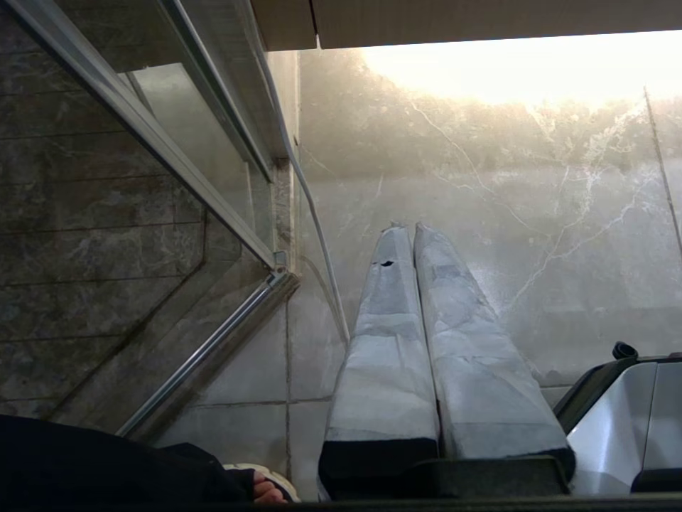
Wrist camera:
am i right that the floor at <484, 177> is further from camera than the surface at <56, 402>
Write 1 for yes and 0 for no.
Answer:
1
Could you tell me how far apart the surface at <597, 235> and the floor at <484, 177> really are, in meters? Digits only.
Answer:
0.17
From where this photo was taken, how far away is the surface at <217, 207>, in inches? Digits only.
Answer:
15
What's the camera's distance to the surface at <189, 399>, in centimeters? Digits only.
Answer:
57
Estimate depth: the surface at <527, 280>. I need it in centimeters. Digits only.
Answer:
60
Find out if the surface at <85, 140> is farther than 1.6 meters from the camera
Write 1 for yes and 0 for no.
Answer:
0
